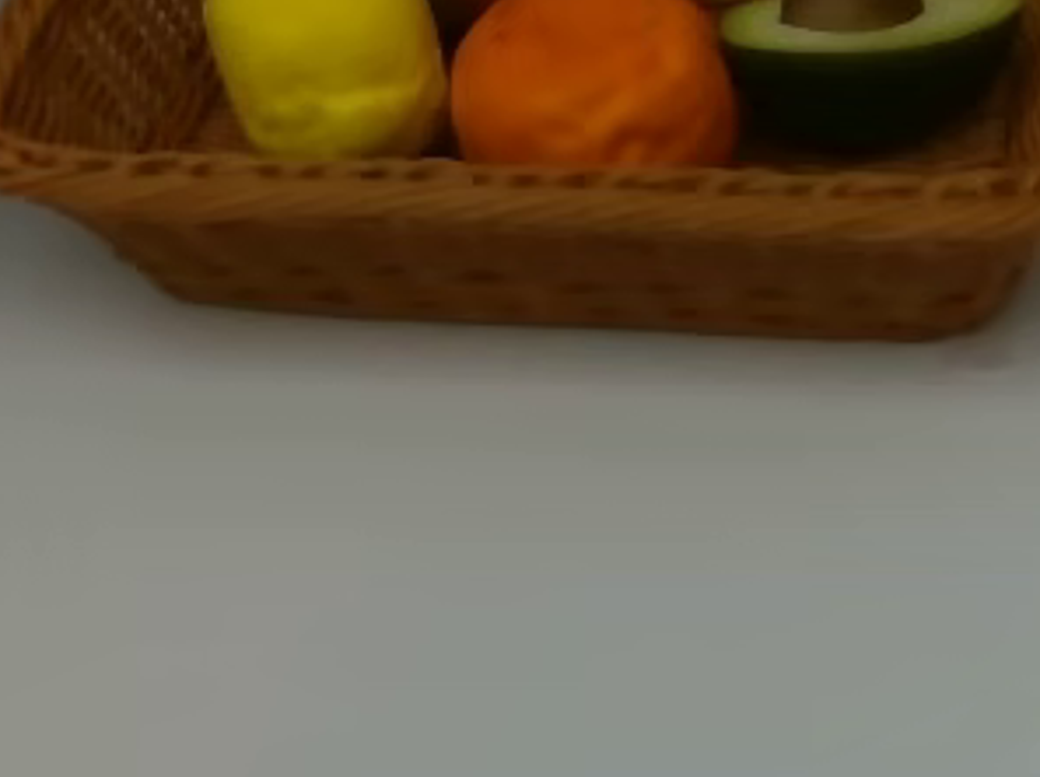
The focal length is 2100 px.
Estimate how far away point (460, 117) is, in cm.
54.9
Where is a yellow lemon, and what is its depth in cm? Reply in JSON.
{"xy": [313, 12], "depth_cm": 54.7}
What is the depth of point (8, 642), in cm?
50.3
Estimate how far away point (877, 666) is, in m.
0.488
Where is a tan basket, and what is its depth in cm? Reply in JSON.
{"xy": [89, 106], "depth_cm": 57.0}
